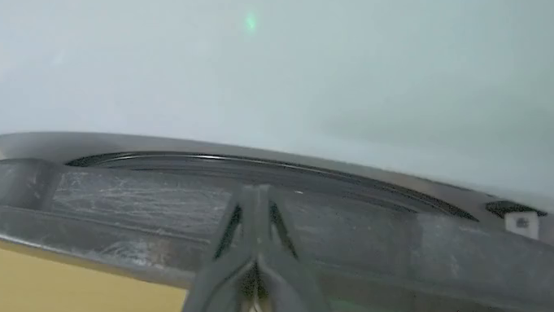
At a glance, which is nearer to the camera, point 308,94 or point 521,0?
point 521,0

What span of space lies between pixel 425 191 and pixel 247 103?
7.9 cm

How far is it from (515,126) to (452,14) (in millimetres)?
48

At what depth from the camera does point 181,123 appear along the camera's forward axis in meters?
0.136

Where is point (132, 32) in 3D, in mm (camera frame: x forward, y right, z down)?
(97, -36, -30)

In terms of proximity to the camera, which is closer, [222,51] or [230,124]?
[222,51]

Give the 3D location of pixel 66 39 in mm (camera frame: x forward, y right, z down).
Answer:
(103, -56, -31)

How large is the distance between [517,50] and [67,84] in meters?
0.122

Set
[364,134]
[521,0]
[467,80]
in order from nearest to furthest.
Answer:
[521,0] < [467,80] < [364,134]

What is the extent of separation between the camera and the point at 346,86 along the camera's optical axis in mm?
106

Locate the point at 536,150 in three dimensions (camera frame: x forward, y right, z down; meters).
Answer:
(0.120, 0.075, -0.002)

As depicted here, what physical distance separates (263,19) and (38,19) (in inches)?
2.26

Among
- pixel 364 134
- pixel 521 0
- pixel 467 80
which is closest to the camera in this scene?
pixel 521 0

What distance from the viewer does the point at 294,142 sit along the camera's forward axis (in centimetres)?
13.8

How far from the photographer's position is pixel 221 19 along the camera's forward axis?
0.291 feet

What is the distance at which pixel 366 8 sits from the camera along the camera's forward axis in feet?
0.265

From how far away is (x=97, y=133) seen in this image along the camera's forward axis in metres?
0.153

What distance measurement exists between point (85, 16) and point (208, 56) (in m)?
0.031

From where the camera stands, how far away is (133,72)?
11.3cm

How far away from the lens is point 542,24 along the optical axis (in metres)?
0.077

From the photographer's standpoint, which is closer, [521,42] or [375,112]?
[521,42]

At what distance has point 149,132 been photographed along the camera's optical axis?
0.147 meters
